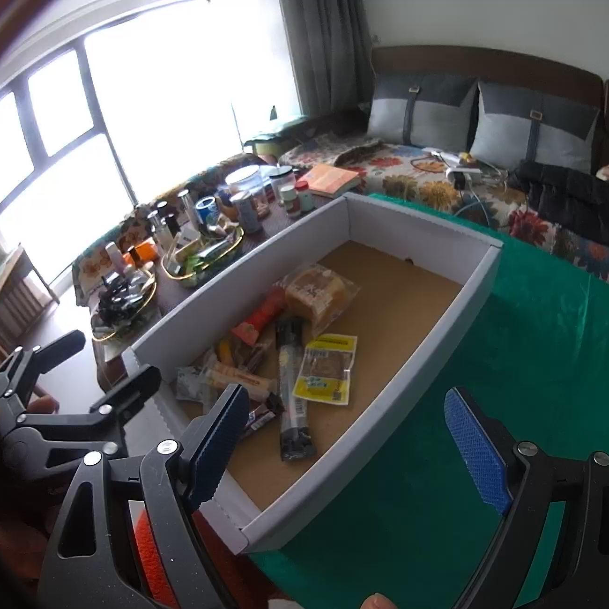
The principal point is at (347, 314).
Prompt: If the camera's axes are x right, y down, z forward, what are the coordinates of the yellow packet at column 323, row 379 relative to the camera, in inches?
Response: [-1.0, 3.6, 14.5]

